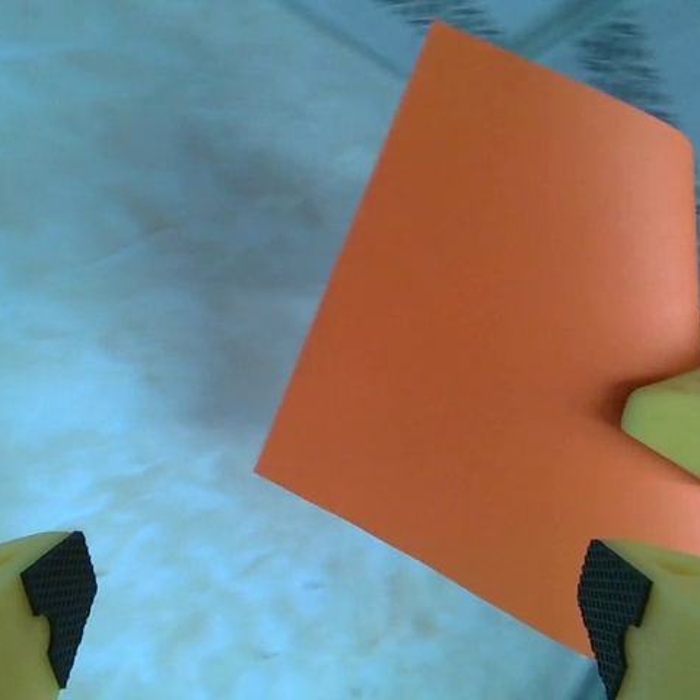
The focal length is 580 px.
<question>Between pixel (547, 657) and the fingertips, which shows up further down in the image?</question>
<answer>Pixel (547, 657).</answer>
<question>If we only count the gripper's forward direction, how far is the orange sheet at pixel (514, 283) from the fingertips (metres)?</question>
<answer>~0.117 m.</answer>
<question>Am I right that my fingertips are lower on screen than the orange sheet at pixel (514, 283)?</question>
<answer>Yes.</answer>
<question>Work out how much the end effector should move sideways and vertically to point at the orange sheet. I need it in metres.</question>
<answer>0.060 m to the right and 0.008 m up.</answer>
